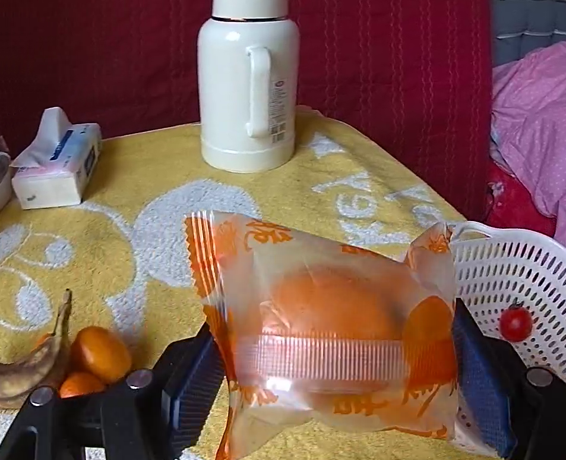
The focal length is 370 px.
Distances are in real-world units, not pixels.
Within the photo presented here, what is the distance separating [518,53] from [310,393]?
1.666 meters

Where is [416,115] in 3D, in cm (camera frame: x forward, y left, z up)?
(99.3, -38.9, 34.0)

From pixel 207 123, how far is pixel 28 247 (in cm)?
25.9

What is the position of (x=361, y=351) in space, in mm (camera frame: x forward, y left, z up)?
(82, -18, -29)

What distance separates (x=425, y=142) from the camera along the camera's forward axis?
1.033 m

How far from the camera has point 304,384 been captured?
0.081 m

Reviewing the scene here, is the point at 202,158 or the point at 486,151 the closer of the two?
the point at 202,158

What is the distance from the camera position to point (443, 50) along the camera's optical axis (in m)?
0.935

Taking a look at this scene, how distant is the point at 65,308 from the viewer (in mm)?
221

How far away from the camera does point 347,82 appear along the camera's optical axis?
0.922 metres

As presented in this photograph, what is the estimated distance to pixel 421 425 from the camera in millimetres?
88

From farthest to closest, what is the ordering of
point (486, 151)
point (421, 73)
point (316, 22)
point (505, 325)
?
1. point (486, 151)
2. point (421, 73)
3. point (316, 22)
4. point (505, 325)

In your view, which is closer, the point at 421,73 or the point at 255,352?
the point at 255,352

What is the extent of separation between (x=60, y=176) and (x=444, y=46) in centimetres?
105.9

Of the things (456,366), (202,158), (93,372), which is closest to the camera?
(456,366)

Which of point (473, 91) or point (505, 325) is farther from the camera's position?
point (473, 91)

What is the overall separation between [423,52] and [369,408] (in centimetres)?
108.8

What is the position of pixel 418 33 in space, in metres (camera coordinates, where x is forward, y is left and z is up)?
(0.902, -0.380, 0.575)

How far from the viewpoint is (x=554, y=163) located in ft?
2.930

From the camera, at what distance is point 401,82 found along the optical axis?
3.114 feet

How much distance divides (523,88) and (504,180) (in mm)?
379

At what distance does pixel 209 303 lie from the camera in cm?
9.8

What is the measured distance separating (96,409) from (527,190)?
1.300 m
